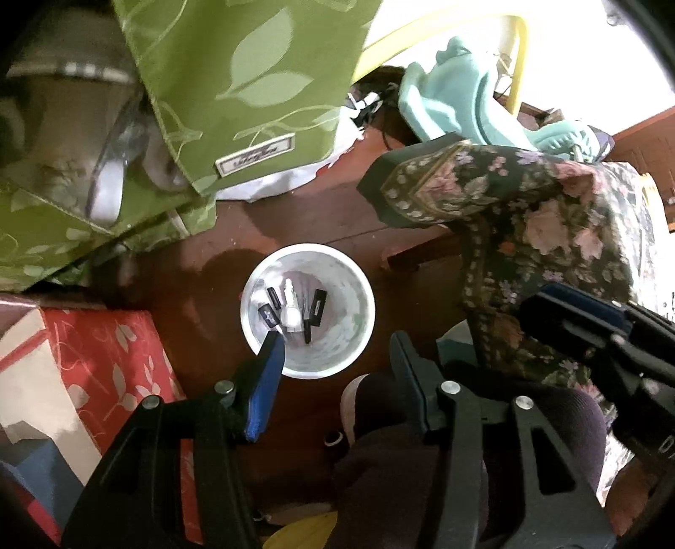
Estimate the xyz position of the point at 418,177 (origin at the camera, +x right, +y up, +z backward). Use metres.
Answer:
(0.084, 0.099, -0.249)

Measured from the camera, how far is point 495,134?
547 mm

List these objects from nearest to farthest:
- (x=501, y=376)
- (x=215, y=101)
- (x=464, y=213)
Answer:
(x=215, y=101), (x=464, y=213), (x=501, y=376)

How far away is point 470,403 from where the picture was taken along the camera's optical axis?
6.4 cm

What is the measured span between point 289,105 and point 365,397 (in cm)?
42.6

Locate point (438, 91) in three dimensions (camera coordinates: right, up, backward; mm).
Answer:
(257, 462, -510)

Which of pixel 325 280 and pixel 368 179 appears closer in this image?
pixel 368 179

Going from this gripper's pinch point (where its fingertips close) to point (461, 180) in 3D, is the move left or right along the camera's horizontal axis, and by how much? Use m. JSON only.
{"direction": "right", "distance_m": 0.123}

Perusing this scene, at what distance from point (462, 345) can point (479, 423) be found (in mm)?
550

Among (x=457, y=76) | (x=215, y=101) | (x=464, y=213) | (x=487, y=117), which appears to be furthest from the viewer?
(x=487, y=117)

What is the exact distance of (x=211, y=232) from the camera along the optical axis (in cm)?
50.4

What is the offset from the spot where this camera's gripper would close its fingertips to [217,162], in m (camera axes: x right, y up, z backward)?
(-0.084, 0.111, -0.024)

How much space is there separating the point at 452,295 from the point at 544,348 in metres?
0.42

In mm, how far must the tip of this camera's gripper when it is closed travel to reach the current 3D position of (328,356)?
281

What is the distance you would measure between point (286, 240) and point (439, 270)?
0.39 metres

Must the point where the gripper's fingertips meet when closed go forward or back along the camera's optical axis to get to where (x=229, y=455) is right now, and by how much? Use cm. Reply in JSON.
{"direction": "back", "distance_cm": 8.2}

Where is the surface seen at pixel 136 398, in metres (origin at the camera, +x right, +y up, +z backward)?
(-0.281, -0.176, -0.247)

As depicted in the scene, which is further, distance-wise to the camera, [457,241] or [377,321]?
[377,321]

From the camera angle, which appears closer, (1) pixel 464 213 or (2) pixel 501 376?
(1) pixel 464 213

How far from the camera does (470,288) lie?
12.22 inches

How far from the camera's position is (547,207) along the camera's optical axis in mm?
196

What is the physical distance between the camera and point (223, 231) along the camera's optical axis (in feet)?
1.68

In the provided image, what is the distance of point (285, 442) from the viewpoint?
49.2cm

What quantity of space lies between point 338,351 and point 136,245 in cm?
43.1

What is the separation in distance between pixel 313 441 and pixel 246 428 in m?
0.56

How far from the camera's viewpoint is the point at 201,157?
0.465ft

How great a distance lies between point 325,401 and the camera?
1.738ft
